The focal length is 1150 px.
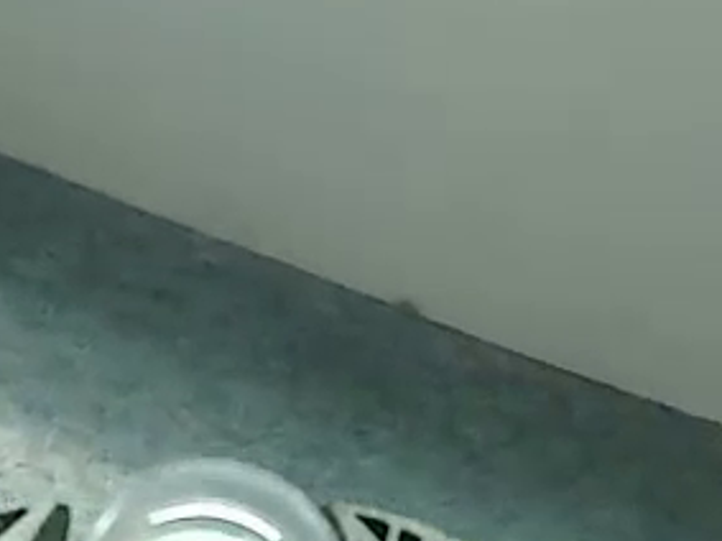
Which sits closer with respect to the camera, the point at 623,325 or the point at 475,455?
the point at 475,455

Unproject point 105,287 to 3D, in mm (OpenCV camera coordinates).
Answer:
(-104, 7, 462)

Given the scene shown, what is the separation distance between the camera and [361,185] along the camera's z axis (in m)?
0.505

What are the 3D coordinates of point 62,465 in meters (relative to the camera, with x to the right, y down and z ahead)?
(-0.098, 0.064, 0.369)

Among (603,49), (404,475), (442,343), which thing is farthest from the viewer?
(442,343)

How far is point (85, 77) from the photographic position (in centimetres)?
50.5

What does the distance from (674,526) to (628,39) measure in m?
0.186

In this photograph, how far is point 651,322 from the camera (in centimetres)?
51.1

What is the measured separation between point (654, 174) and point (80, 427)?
0.821 ft

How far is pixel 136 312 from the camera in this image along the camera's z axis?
0.455 m

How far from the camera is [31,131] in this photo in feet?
1.713

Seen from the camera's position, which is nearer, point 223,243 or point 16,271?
point 16,271

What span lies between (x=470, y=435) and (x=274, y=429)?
3.28 inches

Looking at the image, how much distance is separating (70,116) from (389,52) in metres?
0.150

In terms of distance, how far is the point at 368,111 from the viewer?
1.605 ft

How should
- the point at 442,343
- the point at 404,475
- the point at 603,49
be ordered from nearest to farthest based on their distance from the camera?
the point at 404,475 → the point at 603,49 → the point at 442,343

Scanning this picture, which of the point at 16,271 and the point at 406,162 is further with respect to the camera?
the point at 406,162

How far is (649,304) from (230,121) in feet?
0.643

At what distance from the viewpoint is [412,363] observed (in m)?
0.487

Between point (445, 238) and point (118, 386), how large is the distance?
0.553 ft

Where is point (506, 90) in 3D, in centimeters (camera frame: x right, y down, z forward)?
(5.8, -7.2, 47.5)

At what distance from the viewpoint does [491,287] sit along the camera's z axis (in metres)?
0.517

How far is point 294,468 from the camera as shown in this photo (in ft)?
1.332
